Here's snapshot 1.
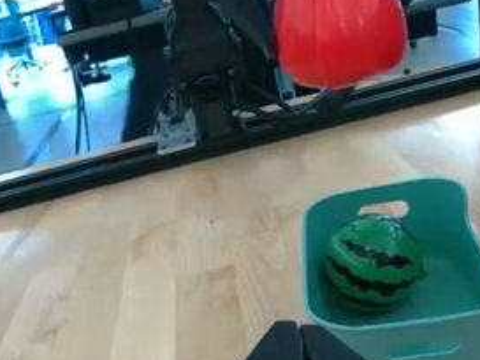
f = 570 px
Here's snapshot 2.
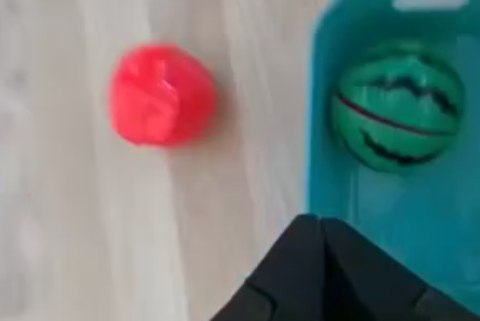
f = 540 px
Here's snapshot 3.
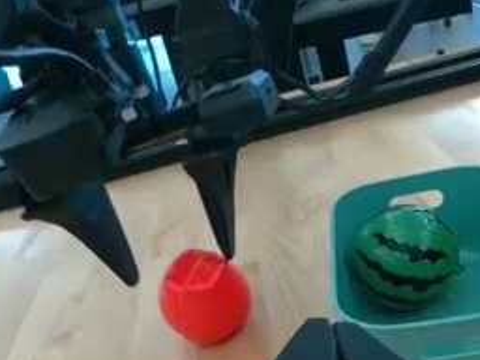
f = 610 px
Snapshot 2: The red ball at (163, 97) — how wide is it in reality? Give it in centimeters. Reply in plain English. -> About 5.4 cm, judging by the image.
